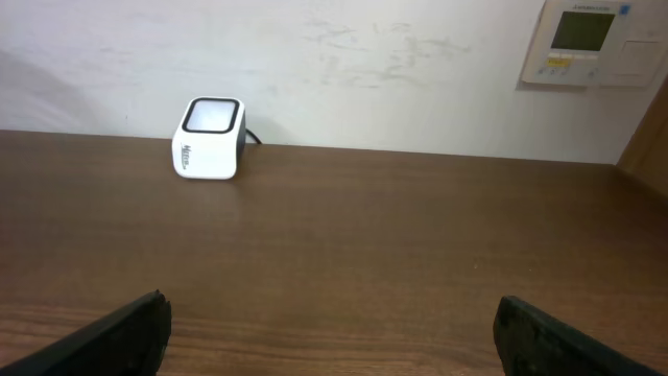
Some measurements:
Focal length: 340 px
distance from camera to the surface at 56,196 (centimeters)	43.2
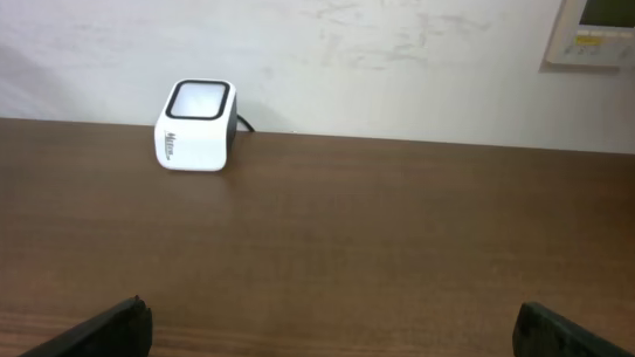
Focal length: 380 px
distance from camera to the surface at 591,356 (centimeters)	6.6
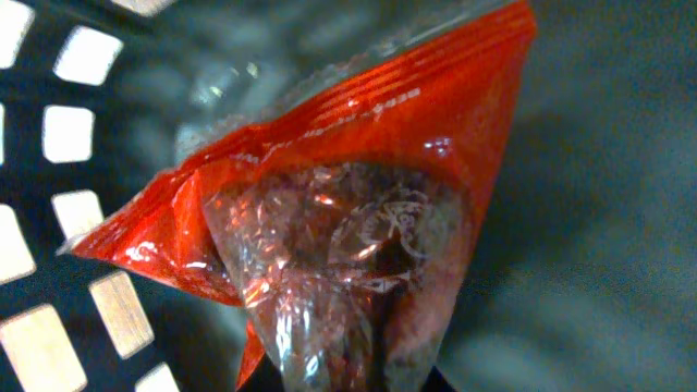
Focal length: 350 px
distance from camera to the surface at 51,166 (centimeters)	10.3
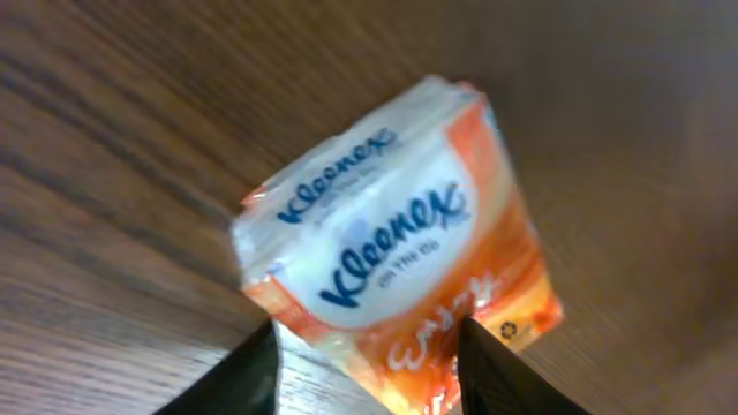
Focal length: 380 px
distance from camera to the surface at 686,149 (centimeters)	14.7
